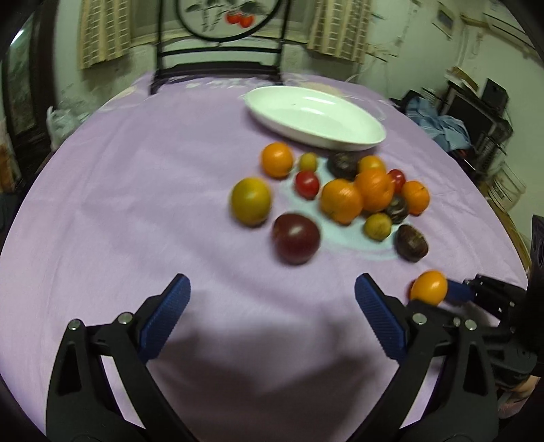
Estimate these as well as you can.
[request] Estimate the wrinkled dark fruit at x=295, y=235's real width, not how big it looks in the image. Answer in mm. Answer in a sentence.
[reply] The width of the wrinkled dark fruit at x=295, y=235 is 36 mm.
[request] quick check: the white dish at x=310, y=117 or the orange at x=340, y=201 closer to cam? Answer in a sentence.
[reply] Of the white dish at x=310, y=117 and the orange at x=340, y=201, the lower depth value goes to the orange.
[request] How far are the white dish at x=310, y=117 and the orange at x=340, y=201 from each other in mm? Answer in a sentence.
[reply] The distance separating the white dish at x=310, y=117 and the orange at x=340, y=201 is roughly 256 mm.
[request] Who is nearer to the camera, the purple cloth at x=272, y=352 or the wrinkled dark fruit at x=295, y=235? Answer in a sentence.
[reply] Of the purple cloth at x=272, y=352 and the wrinkled dark fruit at x=295, y=235, the shallower in depth is the purple cloth.
